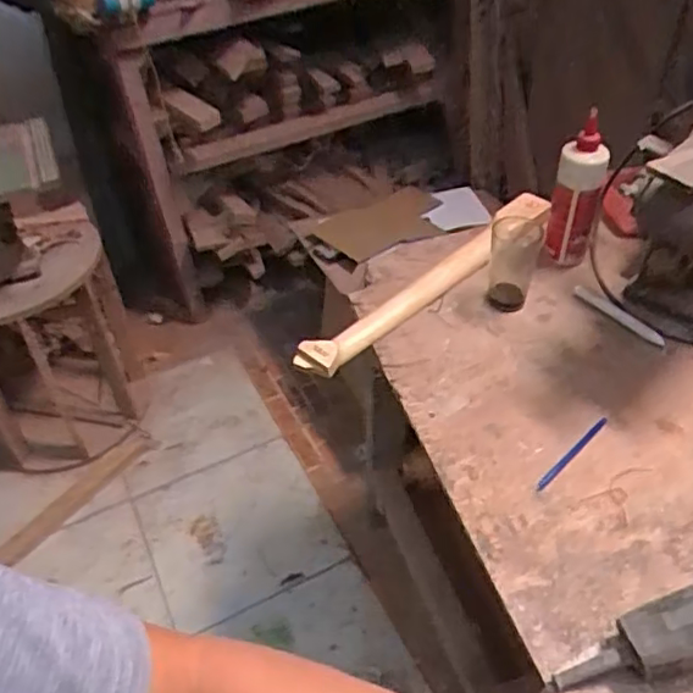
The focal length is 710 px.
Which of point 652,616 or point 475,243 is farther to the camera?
point 475,243

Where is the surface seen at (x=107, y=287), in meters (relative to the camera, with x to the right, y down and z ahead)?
(-0.589, -0.146, 1.748)

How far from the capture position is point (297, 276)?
82.28 inches

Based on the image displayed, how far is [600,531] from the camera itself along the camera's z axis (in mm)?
763

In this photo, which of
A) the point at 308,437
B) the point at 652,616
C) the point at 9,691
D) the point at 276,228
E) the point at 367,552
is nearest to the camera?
the point at 9,691

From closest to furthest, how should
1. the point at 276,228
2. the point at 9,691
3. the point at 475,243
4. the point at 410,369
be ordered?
the point at 9,691, the point at 410,369, the point at 475,243, the point at 276,228

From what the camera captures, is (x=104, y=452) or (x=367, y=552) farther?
(x=104, y=452)

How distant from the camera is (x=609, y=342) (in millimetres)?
972

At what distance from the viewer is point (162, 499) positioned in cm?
166.0

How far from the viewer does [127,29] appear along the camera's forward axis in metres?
1.555

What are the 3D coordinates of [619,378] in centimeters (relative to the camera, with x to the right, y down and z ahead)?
(35.4, 4.2, 91.9)

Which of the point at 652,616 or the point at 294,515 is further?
the point at 294,515

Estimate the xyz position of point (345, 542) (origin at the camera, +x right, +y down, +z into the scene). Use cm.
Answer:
(-0.1, 43.3, 156.7)

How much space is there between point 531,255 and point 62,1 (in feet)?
3.697

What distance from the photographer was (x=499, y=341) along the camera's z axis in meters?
0.978

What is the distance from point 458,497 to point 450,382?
0.172 metres

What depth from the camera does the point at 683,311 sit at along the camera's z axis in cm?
100.4

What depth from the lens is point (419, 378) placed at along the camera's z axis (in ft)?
3.048

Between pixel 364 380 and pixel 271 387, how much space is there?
1.065ft

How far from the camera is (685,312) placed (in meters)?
1.004

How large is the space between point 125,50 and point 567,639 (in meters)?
1.455

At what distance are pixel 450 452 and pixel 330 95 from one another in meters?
1.395

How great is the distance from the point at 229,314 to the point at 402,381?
1.194 m
